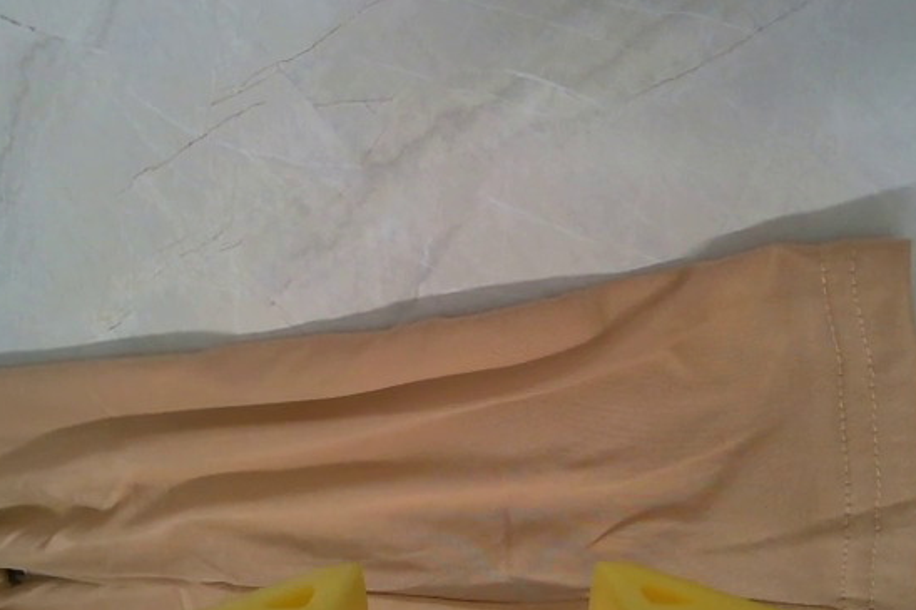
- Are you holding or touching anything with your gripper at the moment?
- Your fingers are apart and don't appear to be gripping anything, though it isn't clear whether they are touching what lies beneath them.
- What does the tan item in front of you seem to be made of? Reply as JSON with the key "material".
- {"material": "fabric"}
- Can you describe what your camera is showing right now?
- A wrinkled tan piece of cloth, with two lines of stitching near its right end, lies on a pale grey, marble-patterned surface, with two yellow gripper fingertips at the bottom edge.
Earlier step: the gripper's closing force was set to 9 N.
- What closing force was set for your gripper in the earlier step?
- The closing force was set to 9 N.
- How far in the gripper's pointing direction does the stitched hem at (854, 448) lie beyond the fingertips? Measure in centimeters.
- 7.4 centimeters
